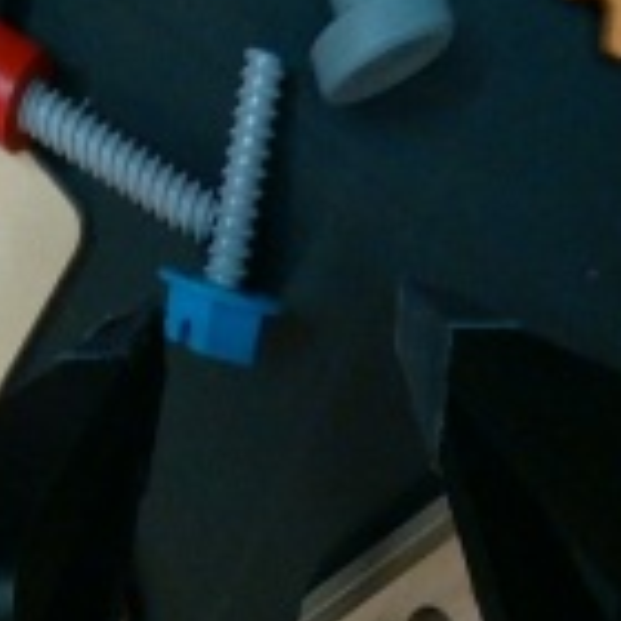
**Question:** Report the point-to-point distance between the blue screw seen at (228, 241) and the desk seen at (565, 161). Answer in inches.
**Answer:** 3.3

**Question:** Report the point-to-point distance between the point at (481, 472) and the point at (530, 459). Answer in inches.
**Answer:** 1.1

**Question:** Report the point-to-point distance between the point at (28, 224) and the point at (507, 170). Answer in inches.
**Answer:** 5.3

